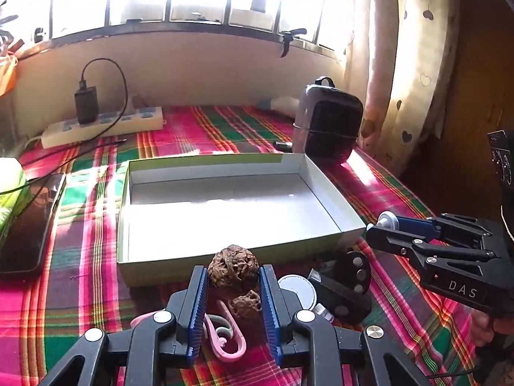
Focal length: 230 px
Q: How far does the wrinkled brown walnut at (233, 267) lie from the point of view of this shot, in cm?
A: 11.7 cm.
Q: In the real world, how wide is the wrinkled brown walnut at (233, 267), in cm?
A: 2.7 cm.
